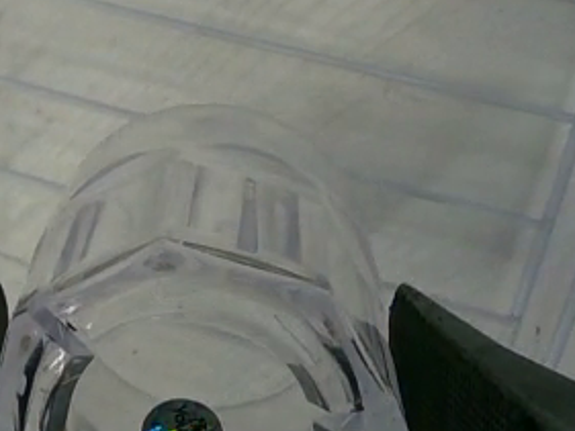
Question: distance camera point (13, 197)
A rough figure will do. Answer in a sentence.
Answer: The image puts point (13, 197) at a depth of 285 mm.

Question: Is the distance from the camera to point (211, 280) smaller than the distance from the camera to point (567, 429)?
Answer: no

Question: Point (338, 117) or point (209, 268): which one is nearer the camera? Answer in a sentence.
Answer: Comparing point (338, 117) and point (209, 268), the smaller distance from the camera belongs to point (209, 268).

